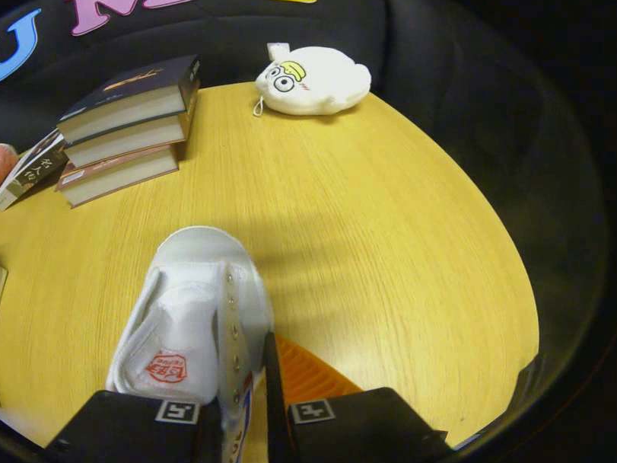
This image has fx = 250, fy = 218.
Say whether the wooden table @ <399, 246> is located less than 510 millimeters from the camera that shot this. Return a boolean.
true
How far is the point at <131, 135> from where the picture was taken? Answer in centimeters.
21.4 centimeters
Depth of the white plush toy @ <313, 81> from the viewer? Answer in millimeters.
303 millimeters
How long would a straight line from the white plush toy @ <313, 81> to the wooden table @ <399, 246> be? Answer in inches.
11.0 inches
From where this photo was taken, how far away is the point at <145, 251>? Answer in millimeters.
201 millimeters
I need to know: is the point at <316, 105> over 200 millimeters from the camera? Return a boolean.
true
